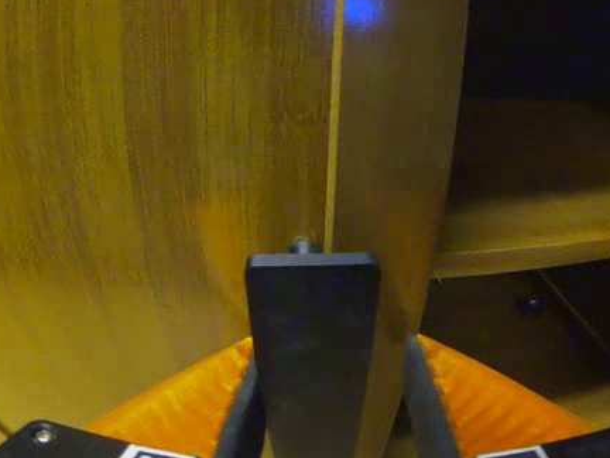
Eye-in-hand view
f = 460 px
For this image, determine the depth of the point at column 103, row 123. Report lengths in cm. 10.5cm
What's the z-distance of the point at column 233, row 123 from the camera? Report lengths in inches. 4.2in
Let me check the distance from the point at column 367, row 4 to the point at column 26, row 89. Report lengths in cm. 9.1cm
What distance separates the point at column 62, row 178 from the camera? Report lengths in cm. 11.4cm
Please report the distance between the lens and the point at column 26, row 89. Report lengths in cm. 9.9cm
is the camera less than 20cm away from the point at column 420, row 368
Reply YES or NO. YES
